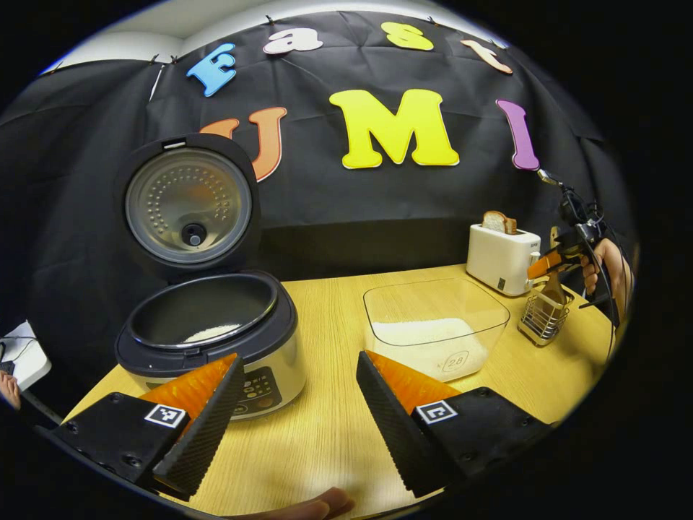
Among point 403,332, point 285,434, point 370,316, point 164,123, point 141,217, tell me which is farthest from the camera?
point 164,123

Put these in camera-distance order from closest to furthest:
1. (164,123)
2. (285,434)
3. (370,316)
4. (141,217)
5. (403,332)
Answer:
(285,434), (141,217), (403,332), (370,316), (164,123)

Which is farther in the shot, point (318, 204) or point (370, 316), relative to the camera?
point (318, 204)

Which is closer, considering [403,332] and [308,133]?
[403,332]

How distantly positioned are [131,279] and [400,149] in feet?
3.144

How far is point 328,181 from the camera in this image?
22.36 inches

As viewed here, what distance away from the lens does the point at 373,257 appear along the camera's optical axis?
25.52 inches

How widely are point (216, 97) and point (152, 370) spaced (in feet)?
2.910

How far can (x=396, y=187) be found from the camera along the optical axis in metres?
0.566

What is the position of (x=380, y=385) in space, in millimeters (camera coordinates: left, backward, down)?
(-20, -97, 69)

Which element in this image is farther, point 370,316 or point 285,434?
point 370,316

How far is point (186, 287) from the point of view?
0.868ft

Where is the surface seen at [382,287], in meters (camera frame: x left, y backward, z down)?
(-0.095, -0.578, 0.078)

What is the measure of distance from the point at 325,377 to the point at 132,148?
0.997m

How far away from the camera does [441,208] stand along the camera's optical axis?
57.5 cm

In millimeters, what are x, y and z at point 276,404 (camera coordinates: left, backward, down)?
(62, -178, 164)

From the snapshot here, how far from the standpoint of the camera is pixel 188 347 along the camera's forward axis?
137 mm

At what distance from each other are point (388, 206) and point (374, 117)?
28.5 cm

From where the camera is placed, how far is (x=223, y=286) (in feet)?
0.968

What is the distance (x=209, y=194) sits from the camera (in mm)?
269

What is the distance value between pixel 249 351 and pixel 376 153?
0.576 meters

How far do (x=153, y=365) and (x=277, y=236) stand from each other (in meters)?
0.518

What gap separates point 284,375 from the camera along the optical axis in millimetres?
180
